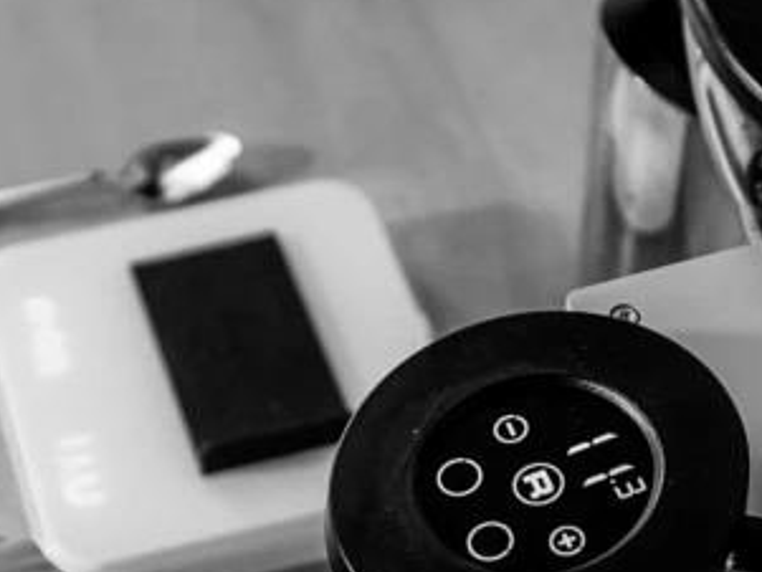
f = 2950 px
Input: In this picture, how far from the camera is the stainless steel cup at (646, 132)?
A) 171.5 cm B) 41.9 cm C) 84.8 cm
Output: C
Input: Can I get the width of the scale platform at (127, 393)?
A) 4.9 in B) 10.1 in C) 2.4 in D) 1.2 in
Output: A
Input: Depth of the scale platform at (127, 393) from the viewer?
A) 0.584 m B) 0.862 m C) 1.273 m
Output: B
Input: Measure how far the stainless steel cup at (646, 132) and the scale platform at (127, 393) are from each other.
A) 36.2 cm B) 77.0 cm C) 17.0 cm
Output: C
